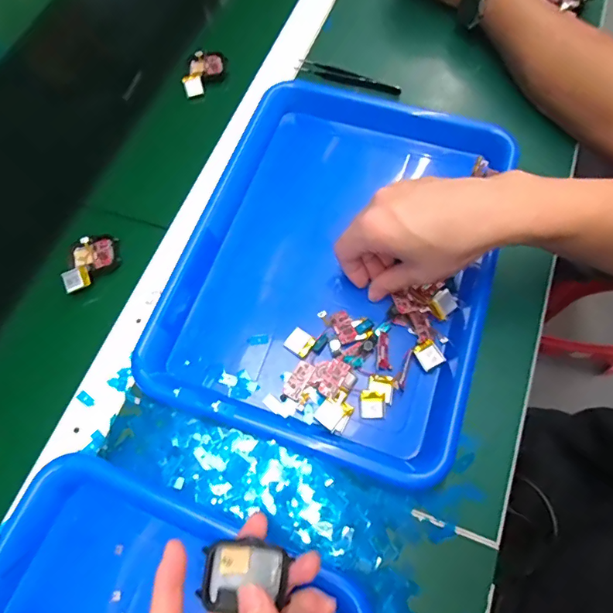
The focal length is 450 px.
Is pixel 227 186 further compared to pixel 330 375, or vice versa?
pixel 227 186

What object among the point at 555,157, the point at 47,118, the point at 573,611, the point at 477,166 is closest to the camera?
the point at 573,611

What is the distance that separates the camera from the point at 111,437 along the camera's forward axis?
13.81 inches

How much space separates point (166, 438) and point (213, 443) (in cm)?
3.7

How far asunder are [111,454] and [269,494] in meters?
0.126

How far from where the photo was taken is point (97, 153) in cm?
104.3

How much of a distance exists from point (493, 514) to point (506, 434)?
0.059 metres

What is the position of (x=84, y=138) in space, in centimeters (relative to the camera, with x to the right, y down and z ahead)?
(-50.4, -38.2, 102.3)

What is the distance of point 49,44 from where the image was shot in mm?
928

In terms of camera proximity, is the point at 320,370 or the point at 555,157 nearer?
the point at 320,370

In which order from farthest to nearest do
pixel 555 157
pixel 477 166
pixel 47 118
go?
pixel 47 118 > pixel 555 157 > pixel 477 166

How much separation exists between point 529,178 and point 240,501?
12.00 inches

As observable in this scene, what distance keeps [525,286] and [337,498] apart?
23.1cm

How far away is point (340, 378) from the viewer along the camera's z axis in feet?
1.148

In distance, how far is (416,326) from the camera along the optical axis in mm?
365

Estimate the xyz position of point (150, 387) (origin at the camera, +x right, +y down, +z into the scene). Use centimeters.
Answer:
(-11.7, 6.1, 33.8)

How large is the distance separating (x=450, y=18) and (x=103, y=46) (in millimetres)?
841

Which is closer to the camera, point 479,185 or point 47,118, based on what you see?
point 479,185

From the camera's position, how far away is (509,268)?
0.384 metres

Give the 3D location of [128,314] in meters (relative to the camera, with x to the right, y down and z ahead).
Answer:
(-0.155, 0.007, 0.391)

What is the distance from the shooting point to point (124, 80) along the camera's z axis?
106.6 centimetres

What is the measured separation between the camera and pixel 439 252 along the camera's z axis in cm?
30.7

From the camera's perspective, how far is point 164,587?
0.769ft
